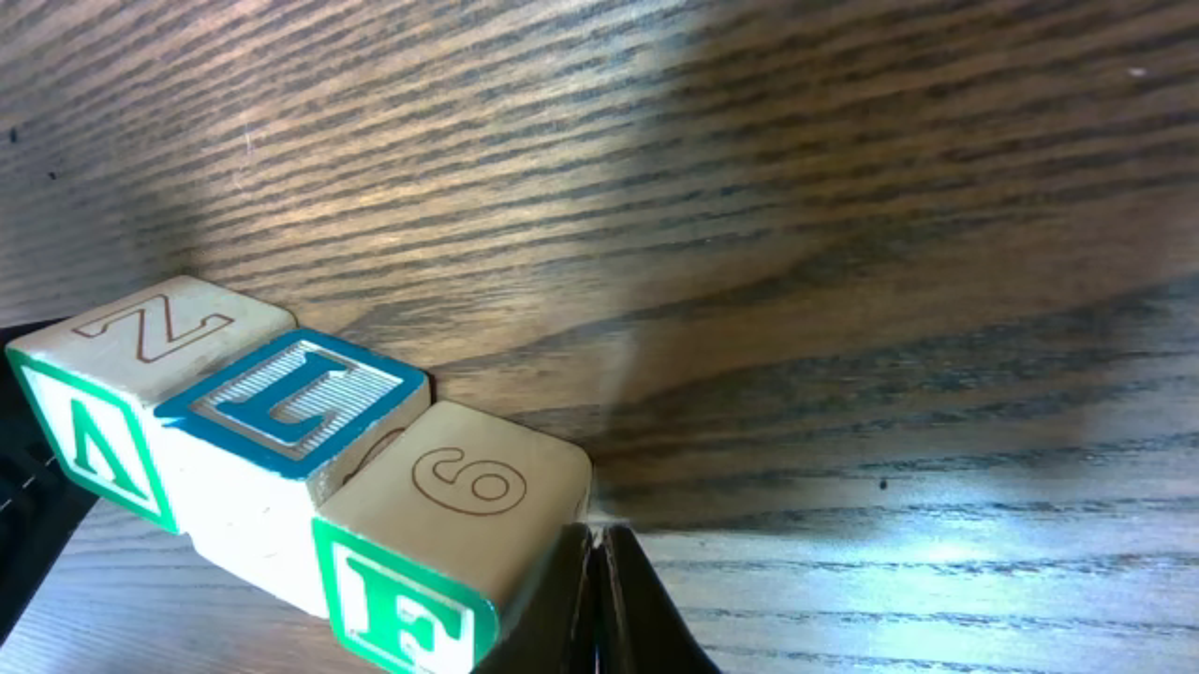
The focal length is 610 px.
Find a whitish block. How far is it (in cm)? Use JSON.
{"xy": [276, 427], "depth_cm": 8.8}
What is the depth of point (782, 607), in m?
0.097
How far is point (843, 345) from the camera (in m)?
0.074
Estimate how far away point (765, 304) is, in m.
0.076
